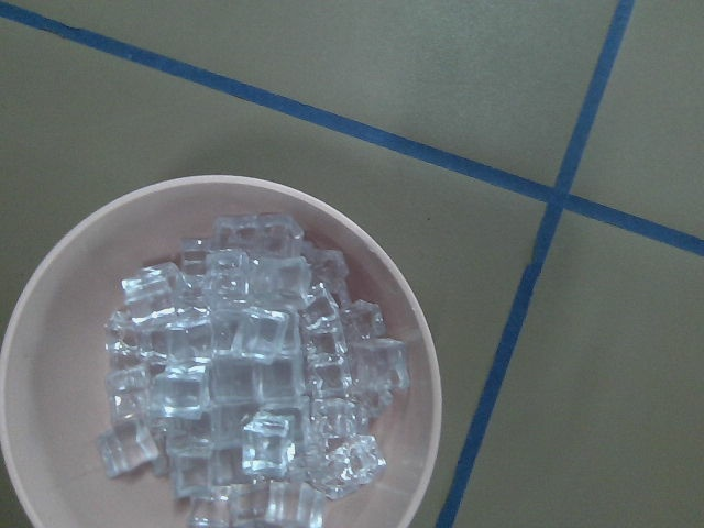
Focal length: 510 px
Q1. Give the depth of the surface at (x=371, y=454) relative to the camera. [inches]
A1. 10.5 in.

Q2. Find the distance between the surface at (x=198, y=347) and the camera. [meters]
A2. 0.266 m.

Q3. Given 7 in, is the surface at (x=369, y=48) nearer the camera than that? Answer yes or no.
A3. No.

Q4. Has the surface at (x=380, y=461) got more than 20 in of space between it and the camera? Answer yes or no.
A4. No.

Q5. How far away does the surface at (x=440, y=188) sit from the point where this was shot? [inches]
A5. 12.6 in.

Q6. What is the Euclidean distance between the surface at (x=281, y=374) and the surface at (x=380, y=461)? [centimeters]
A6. 6.8 cm.

